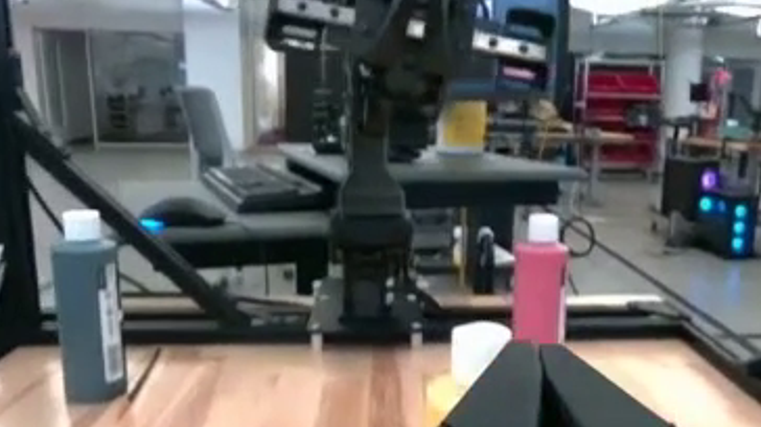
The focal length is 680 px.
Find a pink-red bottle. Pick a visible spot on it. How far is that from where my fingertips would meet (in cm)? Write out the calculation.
Where the fingertips would meet: pixel (539, 370), depth: about 10.9 cm
Pink-red bottle: pixel (540, 252), depth: about 61.5 cm
Ahead = object depth - fingertip depth = 61.5 - 10.9 = 50.6 cm
Right of the fingertips: about 5.0 cm
Down from the fingertips: about -2.1 cm
Distance = sqrt(ahead^2 + right^2 + down^2) = sqrt(50.6^2 + 5.0^2 + (-2.1)^2) = 50.9 cm
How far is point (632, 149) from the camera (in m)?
5.636
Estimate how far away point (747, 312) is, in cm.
370.3
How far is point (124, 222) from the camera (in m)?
0.690
